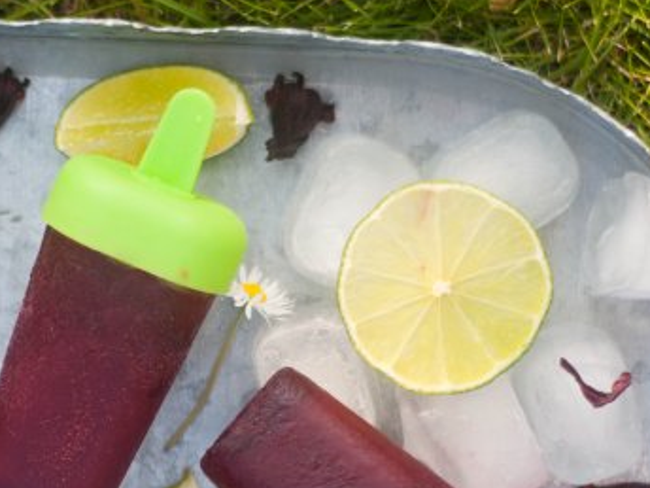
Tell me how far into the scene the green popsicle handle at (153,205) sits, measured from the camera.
0.437 meters
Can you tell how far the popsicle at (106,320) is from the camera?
0.451 meters
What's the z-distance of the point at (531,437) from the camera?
0.477 meters
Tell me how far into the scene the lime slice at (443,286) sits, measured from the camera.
0.466 meters
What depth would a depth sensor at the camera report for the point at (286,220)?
0.486 meters
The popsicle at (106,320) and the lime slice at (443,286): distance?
0.084 meters
